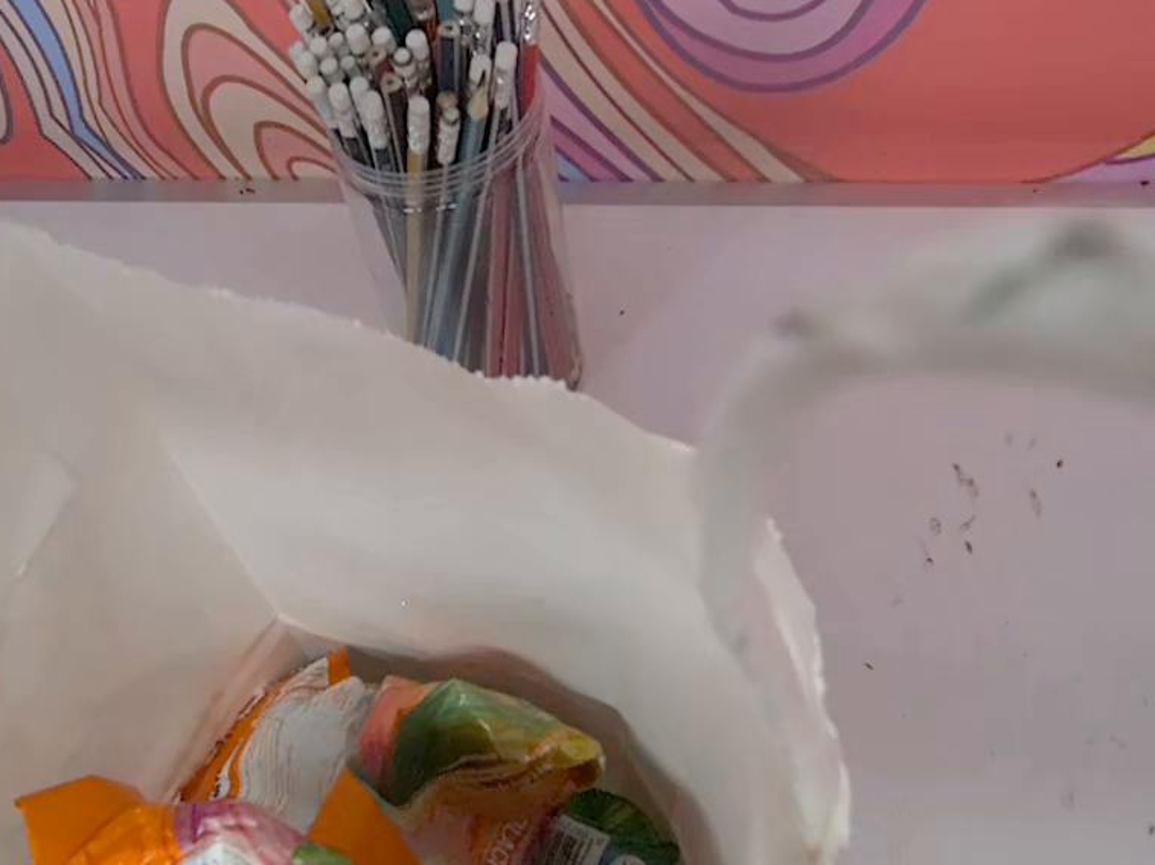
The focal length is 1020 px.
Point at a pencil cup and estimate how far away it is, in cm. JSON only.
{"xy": [470, 223], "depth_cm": 38.9}
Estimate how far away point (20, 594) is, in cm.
21.1
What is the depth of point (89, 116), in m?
0.639
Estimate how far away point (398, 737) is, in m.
0.254
